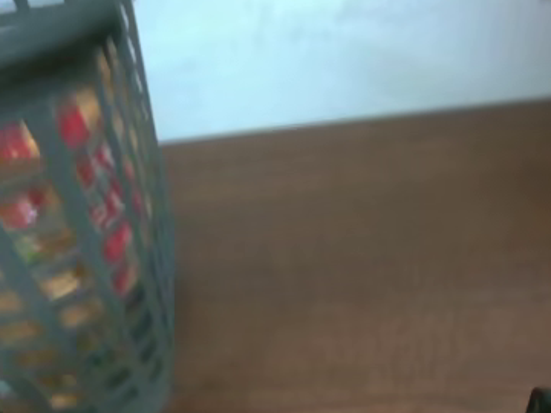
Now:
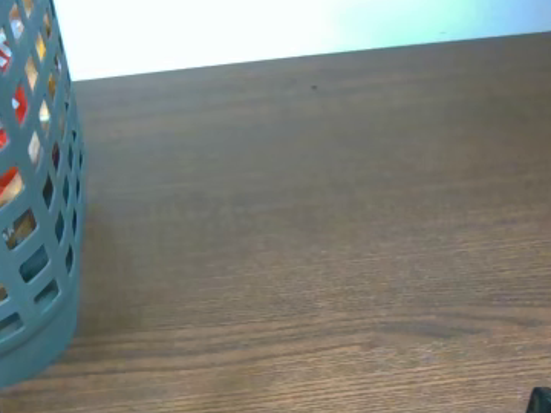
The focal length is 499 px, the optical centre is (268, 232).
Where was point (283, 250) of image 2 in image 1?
[339, 321]
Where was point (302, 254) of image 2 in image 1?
[355, 326]
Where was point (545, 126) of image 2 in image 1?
out of view
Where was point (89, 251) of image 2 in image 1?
[175, 316]
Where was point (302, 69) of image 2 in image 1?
[353, 134]
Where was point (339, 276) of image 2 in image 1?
[387, 348]
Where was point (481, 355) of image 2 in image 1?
out of view
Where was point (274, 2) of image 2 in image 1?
[329, 74]
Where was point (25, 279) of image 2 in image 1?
[141, 358]
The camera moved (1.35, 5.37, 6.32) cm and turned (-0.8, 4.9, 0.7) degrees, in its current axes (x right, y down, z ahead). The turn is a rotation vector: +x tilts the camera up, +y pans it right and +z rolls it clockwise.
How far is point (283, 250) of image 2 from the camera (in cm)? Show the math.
In image 1: (339, 321)
Lens distortion: small
Without the rotation = (339, 321) rotated by (0.8, -4.9, -0.7) degrees = (297, 312)
Parallax in y = 312 - 250 = 62 px
Pixels from centre = 312 - 232 = 80 px
Depth = (focal length · move down - pixels from centre · move ahead) / parallax = (499 · 5.37 - 80 · 6.32) / 62 = (2679.63 - 505.6) / 62 = 2174.03 / 62 = 35.1 cm
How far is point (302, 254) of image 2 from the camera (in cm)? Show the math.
In image 1: (355, 326)
Lens distortion: small
Without the rotation = (355, 326) rotated by (0.8, -4.9, -0.7) degrees = (312, 317)
Parallax in y = 317 - 254 = 63 px
Pixels from centre = 317 - 232 = 85 px
Depth = (focal length · move down - pixels from centre · move ahead) / parallax = (499 · 5.37 - 85 · 6.32) / 63 = (2679.63 - 537.2) / 63 = 2142.43 / 63 = 34.0 cm
